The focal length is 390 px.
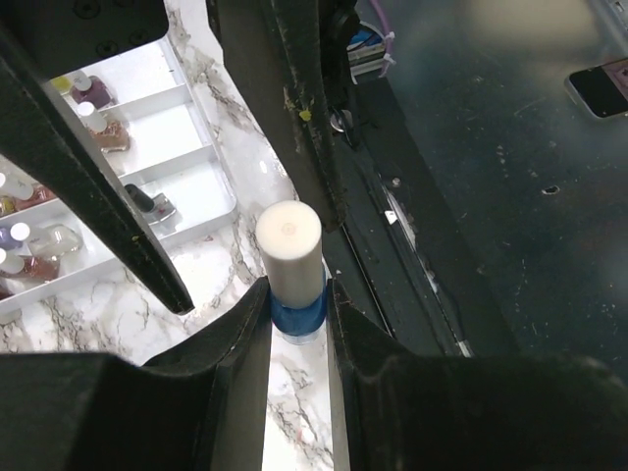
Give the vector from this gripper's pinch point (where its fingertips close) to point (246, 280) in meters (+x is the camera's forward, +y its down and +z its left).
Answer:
(0.258, 0.023, 0.067)

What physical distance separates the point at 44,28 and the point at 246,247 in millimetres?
331

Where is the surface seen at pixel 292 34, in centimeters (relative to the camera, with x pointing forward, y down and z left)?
(7.9, -4.3, 0.5)

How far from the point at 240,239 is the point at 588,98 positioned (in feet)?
1.633

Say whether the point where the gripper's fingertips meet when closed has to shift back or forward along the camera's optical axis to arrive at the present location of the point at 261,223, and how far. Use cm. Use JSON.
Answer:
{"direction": "back", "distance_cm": 6.3}

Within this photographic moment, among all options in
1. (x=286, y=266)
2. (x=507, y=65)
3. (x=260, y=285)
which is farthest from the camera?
(x=507, y=65)

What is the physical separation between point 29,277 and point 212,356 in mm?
372

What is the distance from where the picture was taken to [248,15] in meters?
0.084

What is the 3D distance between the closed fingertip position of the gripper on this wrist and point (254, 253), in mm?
272

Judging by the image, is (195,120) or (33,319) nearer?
(33,319)

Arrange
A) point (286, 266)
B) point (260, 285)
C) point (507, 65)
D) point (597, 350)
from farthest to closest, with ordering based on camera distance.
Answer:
point (507, 65) → point (597, 350) → point (260, 285) → point (286, 266)

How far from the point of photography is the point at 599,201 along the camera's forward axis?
1.559 ft

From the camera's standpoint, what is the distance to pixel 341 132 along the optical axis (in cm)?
46.3

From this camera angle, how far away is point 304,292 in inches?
4.21

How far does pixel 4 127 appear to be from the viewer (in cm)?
6.3

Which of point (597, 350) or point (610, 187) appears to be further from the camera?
point (610, 187)

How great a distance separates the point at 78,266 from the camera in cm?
39.0

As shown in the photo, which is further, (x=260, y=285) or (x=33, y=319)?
(x=33, y=319)

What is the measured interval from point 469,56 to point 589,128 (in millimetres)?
184

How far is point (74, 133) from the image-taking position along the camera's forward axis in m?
0.071

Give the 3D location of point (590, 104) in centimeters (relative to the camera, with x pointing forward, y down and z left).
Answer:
(51.2, -18.3, -36.9)

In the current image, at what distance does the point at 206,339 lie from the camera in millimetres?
89

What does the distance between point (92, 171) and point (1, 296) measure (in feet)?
1.282

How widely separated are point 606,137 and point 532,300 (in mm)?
255

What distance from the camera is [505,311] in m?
0.427

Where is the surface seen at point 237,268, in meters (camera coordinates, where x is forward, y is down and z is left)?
(0.409, 0.030, 0.084)

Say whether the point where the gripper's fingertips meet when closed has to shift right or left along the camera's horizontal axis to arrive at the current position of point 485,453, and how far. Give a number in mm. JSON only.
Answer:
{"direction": "right", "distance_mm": 19}
